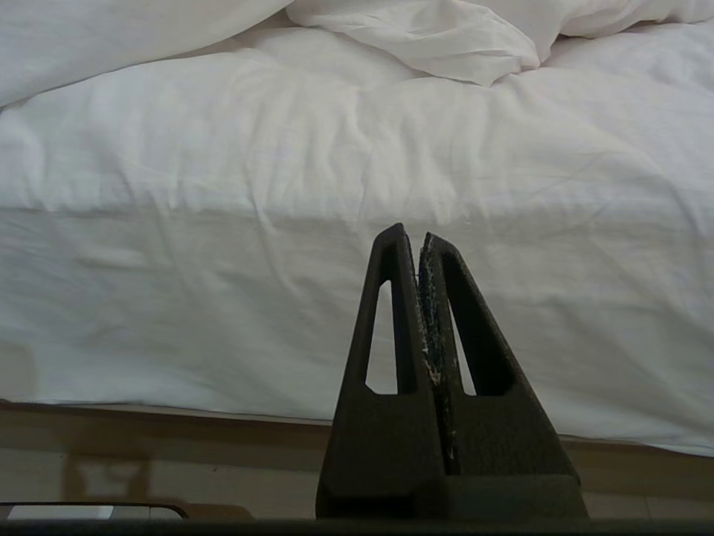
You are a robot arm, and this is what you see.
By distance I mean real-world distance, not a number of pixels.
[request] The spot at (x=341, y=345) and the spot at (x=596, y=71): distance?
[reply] 30.2 cm
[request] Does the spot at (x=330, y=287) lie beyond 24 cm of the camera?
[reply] yes
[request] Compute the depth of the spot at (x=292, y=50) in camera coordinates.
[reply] 44.5 cm
